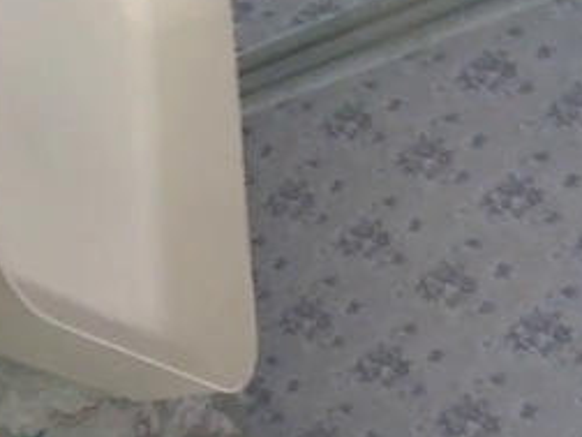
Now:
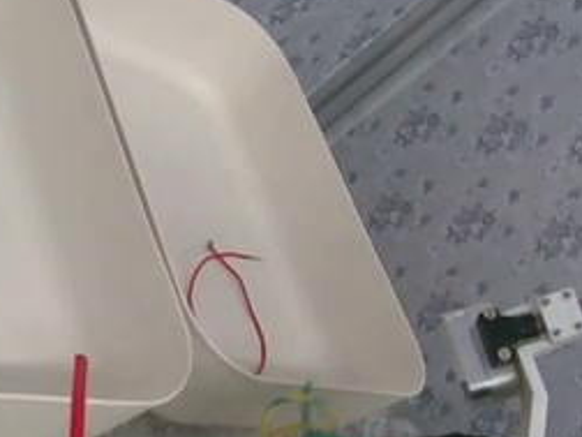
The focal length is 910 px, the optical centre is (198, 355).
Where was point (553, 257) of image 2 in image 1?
[431, 300]
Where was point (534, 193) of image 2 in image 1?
[435, 228]
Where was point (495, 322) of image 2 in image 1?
moved
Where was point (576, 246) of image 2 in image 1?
[457, 296]
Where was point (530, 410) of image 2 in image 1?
moved
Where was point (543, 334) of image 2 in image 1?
moved
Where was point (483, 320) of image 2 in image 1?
moved
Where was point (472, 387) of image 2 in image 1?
moved
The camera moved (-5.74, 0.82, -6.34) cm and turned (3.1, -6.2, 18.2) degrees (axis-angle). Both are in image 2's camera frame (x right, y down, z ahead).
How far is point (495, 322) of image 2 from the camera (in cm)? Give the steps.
Match in image 1: it moved, so can't triangulate
Depth ≈ 38.3 cm
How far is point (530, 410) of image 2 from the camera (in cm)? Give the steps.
Match in image 1: it moved, so can't triangulate
Depth ≈ 37.3 cm
